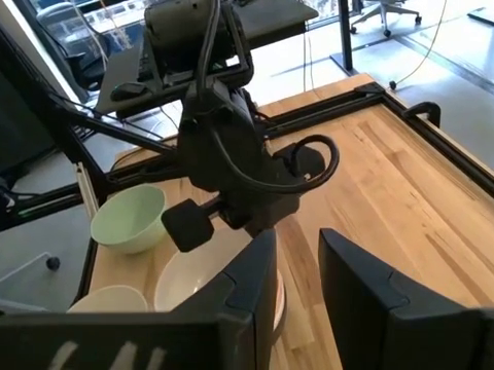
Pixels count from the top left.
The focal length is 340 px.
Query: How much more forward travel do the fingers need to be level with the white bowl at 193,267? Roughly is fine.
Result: 33 cm
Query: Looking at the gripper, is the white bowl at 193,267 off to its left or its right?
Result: left
